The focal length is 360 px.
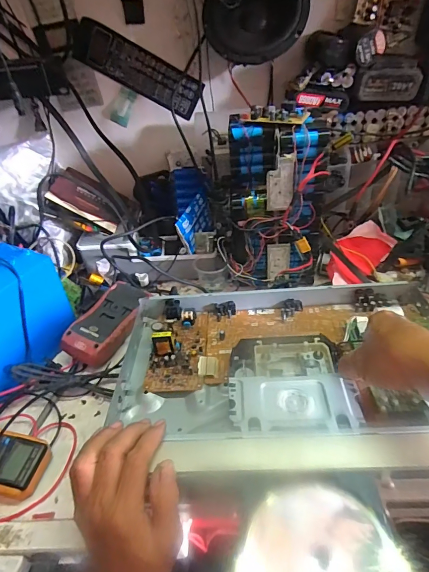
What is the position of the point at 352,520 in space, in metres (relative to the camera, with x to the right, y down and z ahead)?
(0.115, 0.195, 0.299)

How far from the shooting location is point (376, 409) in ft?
1.275

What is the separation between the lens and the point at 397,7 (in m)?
0.590

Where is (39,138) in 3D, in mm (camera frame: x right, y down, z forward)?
(-332, -280, 681)

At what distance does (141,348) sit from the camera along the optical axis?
53.3cm

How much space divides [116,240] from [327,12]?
0.537 meters

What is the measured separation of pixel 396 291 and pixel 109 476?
17.90 inches

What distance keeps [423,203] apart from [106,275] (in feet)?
2.136

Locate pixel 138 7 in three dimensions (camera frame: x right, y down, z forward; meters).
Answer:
(-0.126, -0.462, 0.595)

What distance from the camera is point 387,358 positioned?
1.022 feet

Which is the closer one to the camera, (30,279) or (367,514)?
(367,514)

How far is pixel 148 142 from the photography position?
2.378ft

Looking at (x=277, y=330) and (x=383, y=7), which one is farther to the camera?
(x=383, y=7)

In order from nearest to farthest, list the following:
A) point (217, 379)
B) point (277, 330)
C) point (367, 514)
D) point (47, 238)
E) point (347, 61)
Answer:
point (367, 514) → point (217, 379) → point (277, 330) → point (347, 61) → point (47, 238)

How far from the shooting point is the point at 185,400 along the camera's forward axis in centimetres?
44.7

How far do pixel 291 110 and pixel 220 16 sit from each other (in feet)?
0.574

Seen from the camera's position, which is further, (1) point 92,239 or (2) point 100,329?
(1) point 92,239

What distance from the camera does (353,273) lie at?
2.098 feet

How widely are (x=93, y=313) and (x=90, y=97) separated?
411 mm

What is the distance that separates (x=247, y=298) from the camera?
55.3 centimetres

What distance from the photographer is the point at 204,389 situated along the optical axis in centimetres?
44.9

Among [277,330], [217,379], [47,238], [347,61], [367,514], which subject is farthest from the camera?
[47,238]

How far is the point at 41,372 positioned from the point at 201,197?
398mm
